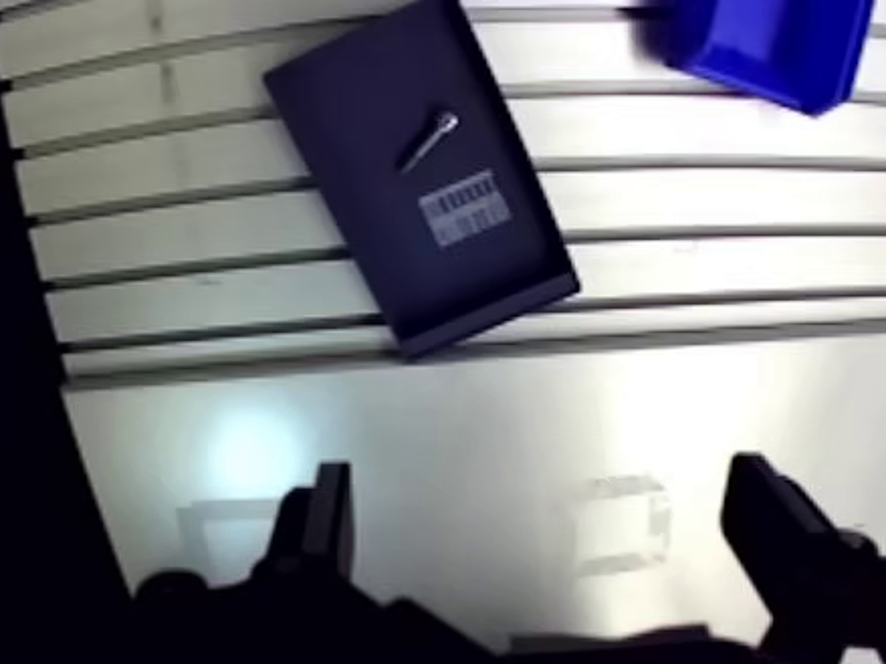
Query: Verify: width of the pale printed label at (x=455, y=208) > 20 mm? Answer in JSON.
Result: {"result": true}
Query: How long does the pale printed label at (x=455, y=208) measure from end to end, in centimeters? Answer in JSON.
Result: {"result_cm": 5.2}
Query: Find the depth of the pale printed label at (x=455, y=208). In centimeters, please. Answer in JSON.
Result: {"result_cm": 49.0}
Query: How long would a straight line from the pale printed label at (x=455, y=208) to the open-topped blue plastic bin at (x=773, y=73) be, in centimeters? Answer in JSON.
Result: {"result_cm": 23.5}
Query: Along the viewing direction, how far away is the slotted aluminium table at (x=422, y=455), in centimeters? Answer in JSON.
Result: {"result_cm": 56.7}
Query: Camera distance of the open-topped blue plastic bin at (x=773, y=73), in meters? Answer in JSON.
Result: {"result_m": 0.437}
